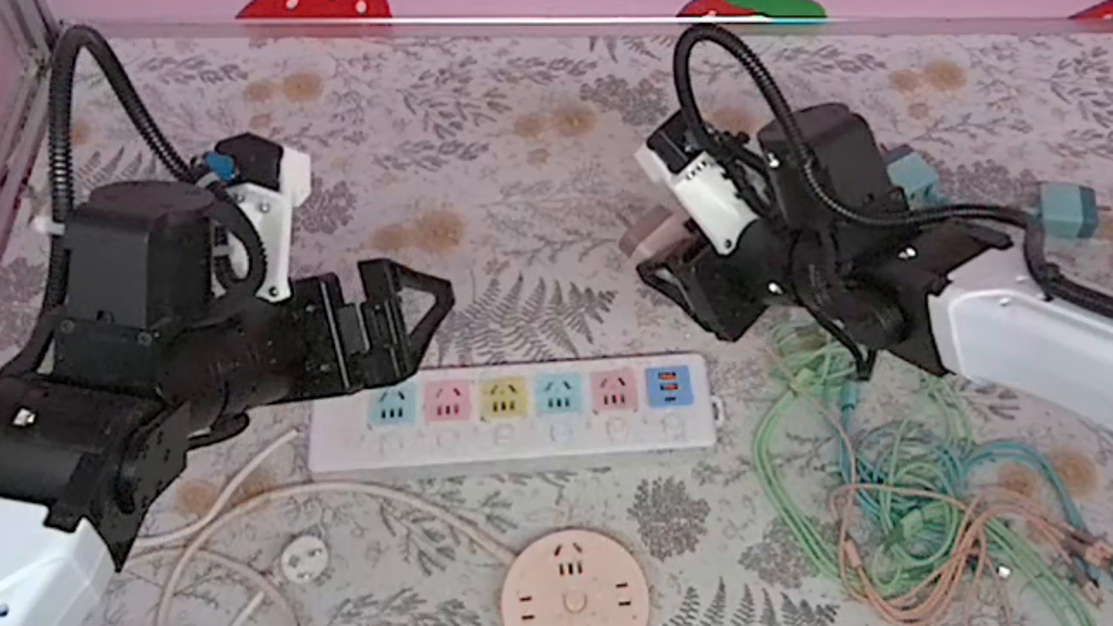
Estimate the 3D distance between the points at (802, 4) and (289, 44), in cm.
51.0
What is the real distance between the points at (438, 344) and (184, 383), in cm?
42.4
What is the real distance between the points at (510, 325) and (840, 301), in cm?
38.1
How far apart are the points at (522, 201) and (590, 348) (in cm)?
16.0
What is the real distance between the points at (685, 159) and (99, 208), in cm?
37.1
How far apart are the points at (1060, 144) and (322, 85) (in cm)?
69.0
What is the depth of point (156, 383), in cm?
56.9
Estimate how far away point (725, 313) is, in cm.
82.7
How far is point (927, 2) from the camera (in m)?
1.272
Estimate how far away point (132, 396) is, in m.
0.541
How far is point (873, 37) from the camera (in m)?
1.245
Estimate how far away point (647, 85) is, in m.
1.201
